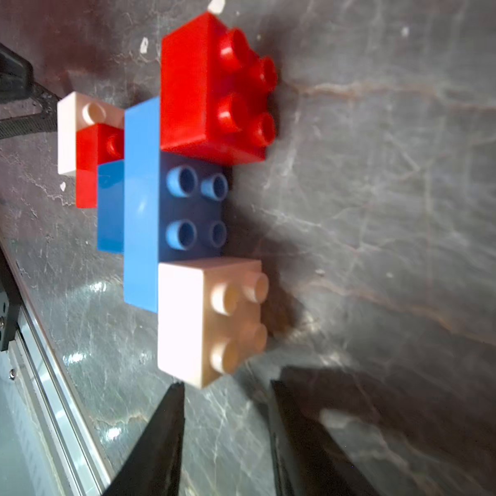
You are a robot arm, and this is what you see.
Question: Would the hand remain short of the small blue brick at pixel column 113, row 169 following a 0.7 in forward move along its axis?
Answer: yes

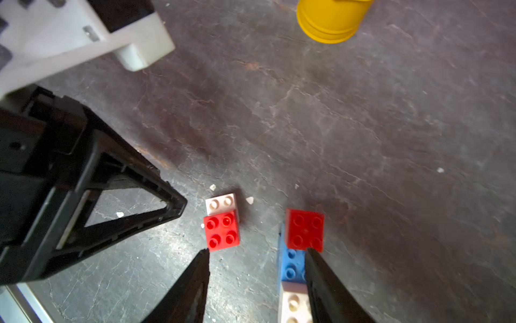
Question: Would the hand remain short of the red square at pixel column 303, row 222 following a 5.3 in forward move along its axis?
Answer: no

